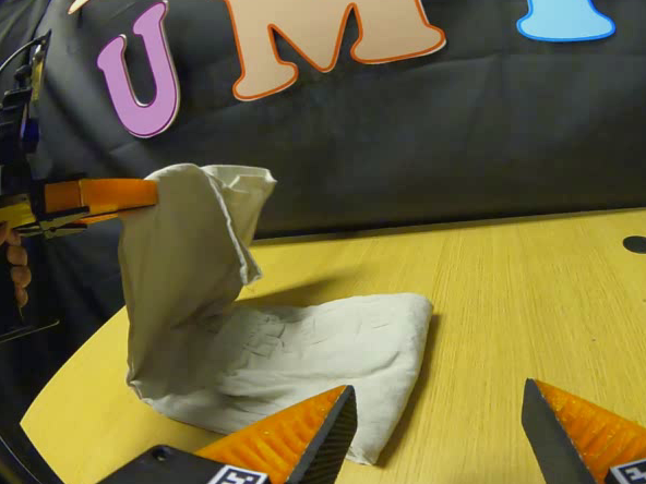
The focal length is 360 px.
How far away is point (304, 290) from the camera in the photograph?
577 millimetres

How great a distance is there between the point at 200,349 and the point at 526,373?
38.5 centimetres

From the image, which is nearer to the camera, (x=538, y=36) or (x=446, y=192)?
(x=538, y=36)

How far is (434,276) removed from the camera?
0.488m

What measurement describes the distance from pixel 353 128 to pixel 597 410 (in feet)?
1.846

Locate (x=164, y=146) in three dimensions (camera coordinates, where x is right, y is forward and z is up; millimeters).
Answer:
(-376, 712, 234)

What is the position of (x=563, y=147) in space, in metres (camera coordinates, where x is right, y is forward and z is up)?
(0.369, 0.440, 0.178)

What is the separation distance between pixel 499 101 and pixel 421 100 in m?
0.121

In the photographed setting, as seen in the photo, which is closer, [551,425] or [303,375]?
[551,425]

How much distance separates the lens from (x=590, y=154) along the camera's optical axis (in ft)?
1.389

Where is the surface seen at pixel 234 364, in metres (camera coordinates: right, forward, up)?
(-0.114, 0.384, -0.158)

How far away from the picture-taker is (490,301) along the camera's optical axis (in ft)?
1.283

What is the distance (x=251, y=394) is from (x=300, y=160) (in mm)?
460

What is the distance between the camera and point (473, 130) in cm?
48.9

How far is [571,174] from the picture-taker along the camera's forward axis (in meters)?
0.461

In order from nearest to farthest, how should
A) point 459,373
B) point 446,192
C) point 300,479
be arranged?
point 300,479, point 459,373, point 446,192

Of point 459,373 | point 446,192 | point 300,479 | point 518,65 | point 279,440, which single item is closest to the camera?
point 300,479

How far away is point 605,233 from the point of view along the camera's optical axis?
41.1 cm

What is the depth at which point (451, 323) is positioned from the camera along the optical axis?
0.384 m

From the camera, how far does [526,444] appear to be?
203mm

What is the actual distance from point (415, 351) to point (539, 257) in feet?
0.862

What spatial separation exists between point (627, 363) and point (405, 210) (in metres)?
0.480

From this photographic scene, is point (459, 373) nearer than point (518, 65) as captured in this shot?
Yes
